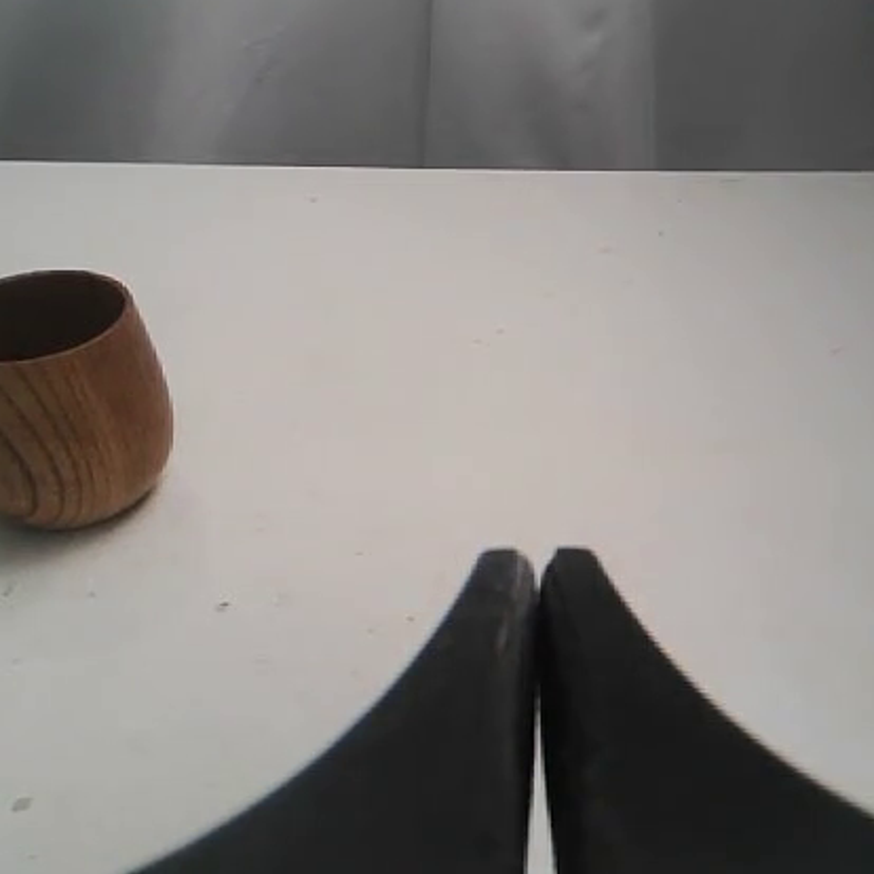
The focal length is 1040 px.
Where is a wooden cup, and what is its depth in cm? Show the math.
Location: (51, 400)
Edge pixels: (10, 277), (92, 523)
Span in pixels = √((92 − 10)² + (523 − 277)²) = 259 px
True span ≈ 9.5 cm
Distance = focal length × true span / span in pixels = 1040 × 9.5 / 259 = 38.1 cm
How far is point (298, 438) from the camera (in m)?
0.443
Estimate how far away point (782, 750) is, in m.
0.318
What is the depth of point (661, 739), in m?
0.078
